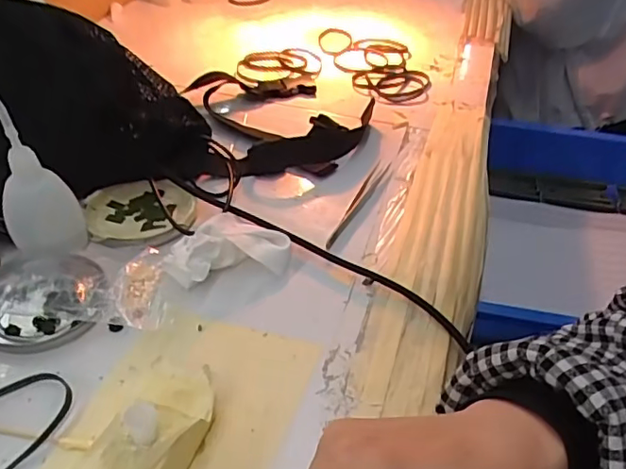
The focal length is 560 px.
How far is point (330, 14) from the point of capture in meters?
0.845

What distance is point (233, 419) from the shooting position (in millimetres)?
313

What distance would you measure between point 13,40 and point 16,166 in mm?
104

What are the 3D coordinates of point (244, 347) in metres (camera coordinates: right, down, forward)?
(-0.042, 0.071, 0.353)

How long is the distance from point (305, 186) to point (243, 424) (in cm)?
22.8

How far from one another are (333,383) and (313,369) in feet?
0.056

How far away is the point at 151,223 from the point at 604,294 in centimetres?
57.1

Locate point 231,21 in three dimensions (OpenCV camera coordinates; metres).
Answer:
(-0.104, -0.279, 0.776)

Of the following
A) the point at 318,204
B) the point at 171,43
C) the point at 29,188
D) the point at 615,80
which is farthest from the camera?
the point at 615,80

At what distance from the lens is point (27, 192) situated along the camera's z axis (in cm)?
37.7

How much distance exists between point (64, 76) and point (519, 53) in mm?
768

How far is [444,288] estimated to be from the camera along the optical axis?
387 mm

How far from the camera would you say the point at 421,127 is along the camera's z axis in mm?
563

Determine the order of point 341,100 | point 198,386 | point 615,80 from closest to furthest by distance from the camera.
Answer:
point 198,386, point 341,100, point 615,80

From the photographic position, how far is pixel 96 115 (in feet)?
1.440

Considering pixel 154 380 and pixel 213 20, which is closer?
pixel 154 380

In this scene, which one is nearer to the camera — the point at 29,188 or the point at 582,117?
the point at 29,188

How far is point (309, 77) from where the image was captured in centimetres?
62.3

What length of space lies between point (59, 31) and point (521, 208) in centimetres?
54.7

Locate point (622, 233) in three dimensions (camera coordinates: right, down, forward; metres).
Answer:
(0.393, -0.001, 0.685)

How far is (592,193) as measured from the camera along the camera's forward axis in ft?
2.452

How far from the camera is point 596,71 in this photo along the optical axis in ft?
3.157
